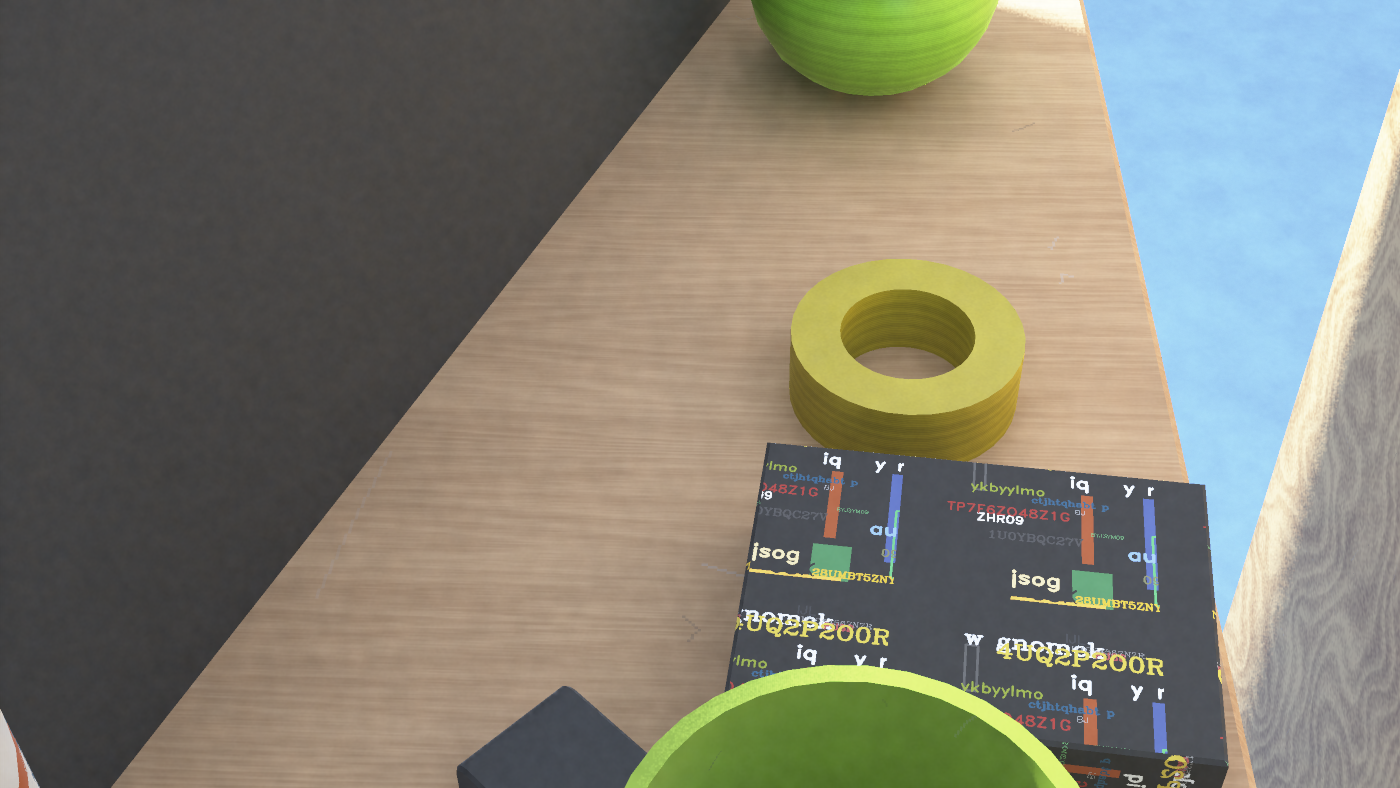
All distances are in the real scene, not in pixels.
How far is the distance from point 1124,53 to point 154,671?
1883 mm

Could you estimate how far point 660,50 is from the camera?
50.8cm

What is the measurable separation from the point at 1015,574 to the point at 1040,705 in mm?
32

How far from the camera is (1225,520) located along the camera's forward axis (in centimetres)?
152.1

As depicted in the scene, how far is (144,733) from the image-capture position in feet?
1.141

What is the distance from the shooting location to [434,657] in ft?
1.194

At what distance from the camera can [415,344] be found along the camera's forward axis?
41.2 cm

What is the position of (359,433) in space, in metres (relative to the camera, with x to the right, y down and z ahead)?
(-0.079, 0.009, 0.398)

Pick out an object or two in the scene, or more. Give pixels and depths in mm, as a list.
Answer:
- box [1000,599]: 336 mm

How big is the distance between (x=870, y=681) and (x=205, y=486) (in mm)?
156

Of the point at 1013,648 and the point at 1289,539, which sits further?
the point at 1289,539

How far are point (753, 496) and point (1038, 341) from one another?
90mm

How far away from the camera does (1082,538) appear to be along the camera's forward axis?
1.140 ft

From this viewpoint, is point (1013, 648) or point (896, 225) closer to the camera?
point (1013, 648)

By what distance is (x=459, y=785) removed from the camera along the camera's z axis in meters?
0.329

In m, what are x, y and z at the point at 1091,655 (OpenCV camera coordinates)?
(0.074, 0.050, 0.326)

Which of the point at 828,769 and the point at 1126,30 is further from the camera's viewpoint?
the point at 1126,30

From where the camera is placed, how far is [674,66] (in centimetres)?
52.2
